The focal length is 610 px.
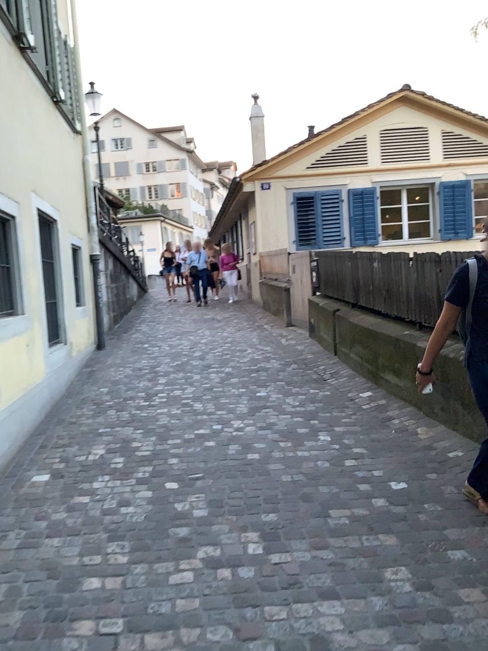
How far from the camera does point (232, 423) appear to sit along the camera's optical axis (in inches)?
190

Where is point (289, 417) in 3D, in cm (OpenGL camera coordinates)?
(37, -74, -493)

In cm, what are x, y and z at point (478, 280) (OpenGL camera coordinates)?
(106, 20, -277)

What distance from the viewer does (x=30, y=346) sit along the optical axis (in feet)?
15.7

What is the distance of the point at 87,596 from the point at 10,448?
69.4 inches

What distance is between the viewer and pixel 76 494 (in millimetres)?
3451

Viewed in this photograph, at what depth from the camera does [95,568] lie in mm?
2659

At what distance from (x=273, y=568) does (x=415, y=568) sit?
604 mm

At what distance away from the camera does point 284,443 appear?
14.0 ft

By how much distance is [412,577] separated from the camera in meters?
2.57

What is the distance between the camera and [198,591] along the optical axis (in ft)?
8.12

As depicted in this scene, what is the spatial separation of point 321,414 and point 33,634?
3125mm

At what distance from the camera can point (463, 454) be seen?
12.6 ft

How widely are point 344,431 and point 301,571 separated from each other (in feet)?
6.46

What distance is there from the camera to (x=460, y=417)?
4205mm

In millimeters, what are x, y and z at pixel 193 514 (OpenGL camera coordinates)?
(-262, -971, -3161)

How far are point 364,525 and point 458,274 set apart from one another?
1.29m
